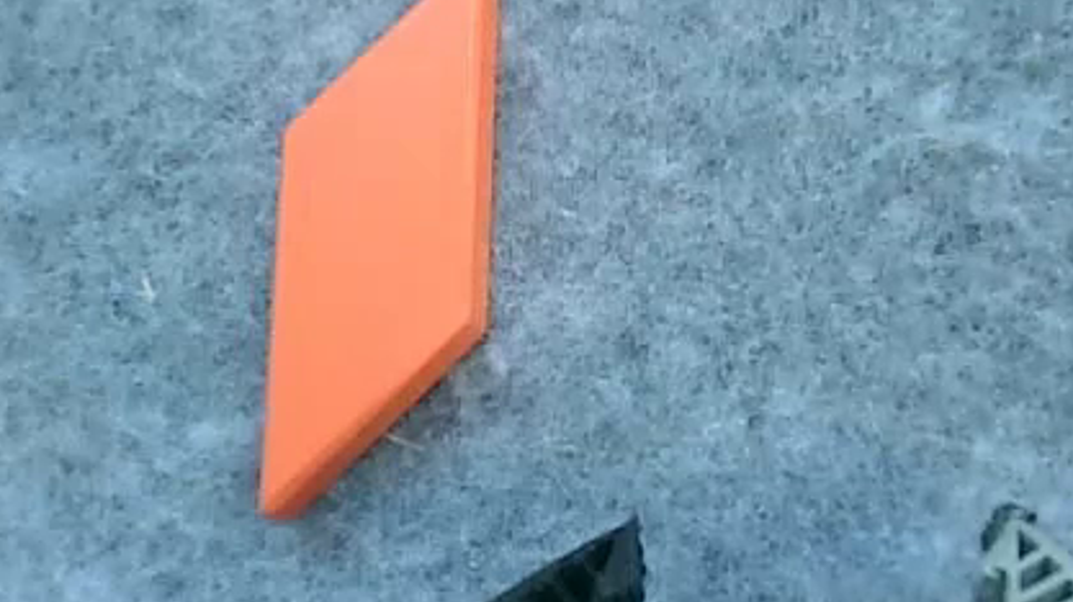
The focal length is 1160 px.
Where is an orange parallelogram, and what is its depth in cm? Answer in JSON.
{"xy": [387, 160], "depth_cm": 14.2}
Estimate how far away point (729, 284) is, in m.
0.142
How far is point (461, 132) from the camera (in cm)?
14.1
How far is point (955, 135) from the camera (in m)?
0.142
